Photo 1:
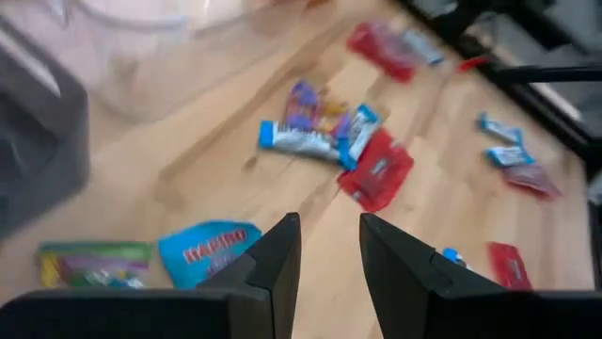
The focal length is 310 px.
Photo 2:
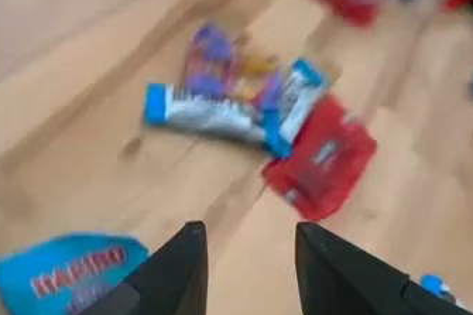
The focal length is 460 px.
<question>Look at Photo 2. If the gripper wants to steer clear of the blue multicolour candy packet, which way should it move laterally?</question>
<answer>Right</answer>
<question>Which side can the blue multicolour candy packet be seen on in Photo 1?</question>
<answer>Left</answer>
